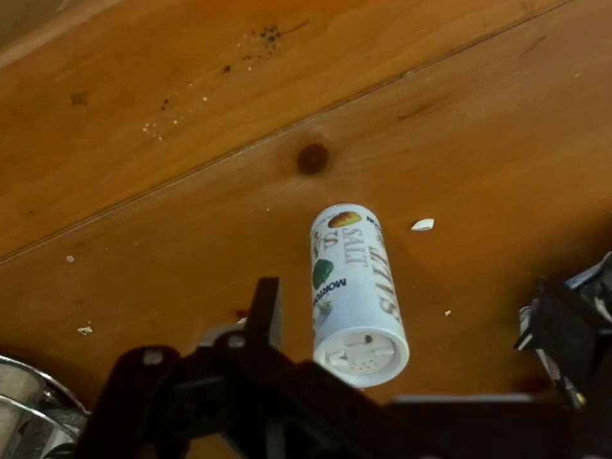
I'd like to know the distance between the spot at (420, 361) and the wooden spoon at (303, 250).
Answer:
no wooden spoon visible
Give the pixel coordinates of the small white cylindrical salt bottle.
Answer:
(357, 280)
